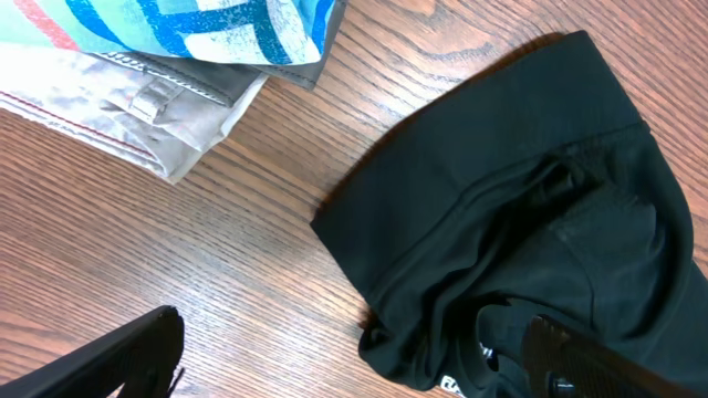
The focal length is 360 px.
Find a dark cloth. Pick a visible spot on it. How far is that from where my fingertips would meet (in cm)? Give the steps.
Where the fingertips would meet: at (351, 326), depth ≈ 9.5 cm
Dark cloth: at (510, 217), depth ≈ 21.2 cm
Ahead = object depth − fingertip depth = 21.2 − 9.5 = 11.7 cm
Right of the fingertips ≈ 9.3 cm
Down from the fingertips ≈ -2.3 cm
Distance = √(ahead² + right² + down²) = √(11.7² + 9.3² + (-2.3)²) = 15.1 cm
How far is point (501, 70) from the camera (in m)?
0.199
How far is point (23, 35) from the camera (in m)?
0.122
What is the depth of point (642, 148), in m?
0.198
